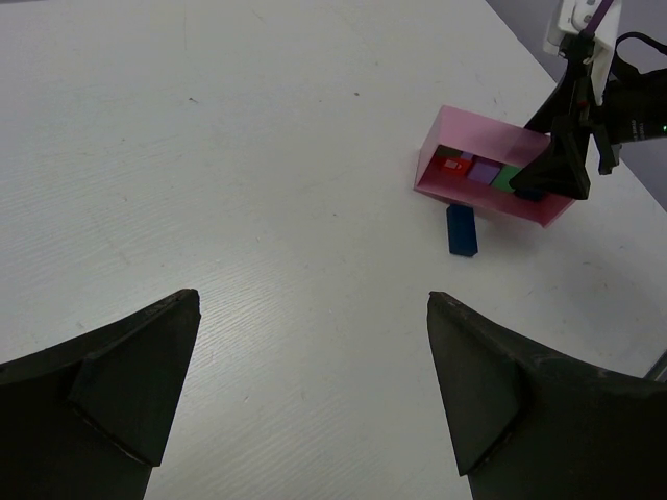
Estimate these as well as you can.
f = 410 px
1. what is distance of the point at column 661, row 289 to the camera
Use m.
Approximately 0.561 meters
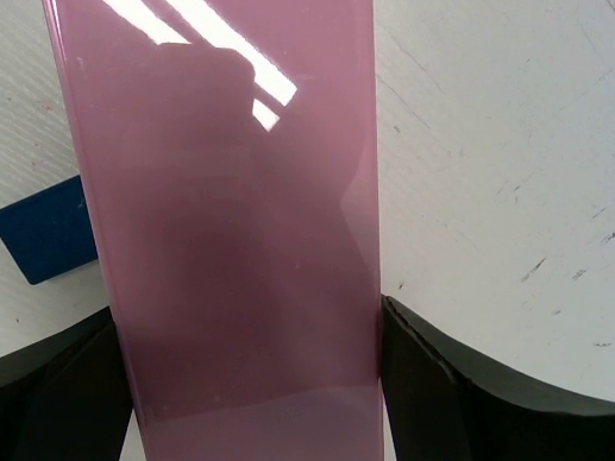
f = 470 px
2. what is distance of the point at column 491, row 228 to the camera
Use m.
Approximately 0.212 meters
